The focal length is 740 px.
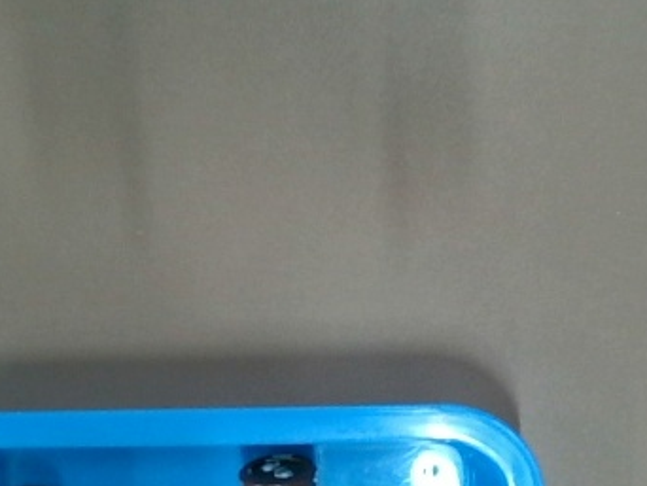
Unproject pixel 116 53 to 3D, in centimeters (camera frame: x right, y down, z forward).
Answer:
(-7.7, -7.0, 28.0)

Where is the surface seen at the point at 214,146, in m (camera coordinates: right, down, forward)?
(-0.041, -0.036, 0.282)

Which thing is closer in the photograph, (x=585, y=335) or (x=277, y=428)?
(x=277, y=428)

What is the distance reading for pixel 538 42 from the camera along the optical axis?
27.1 cm

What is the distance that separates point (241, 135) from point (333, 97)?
0.038 metres

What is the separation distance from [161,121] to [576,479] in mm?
215

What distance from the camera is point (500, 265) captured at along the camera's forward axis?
28.0cm

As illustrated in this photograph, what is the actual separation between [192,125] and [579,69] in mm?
145

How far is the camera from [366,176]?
0.918ft

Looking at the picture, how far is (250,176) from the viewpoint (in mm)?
282

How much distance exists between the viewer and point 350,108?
277mm

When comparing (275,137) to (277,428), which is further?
(275,137)

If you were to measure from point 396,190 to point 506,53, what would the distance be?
0.208 ft

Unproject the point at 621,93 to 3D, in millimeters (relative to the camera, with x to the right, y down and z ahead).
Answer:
(109, -55, 271)

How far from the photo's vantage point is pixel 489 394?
28.6 cm

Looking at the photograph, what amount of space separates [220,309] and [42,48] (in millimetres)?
119

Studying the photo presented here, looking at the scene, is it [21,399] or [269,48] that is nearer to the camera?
[269,48]

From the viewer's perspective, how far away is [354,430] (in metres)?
0.258

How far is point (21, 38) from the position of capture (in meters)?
0.282

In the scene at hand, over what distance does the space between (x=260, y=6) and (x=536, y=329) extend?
16.0 centimetres

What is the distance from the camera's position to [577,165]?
0.901ft
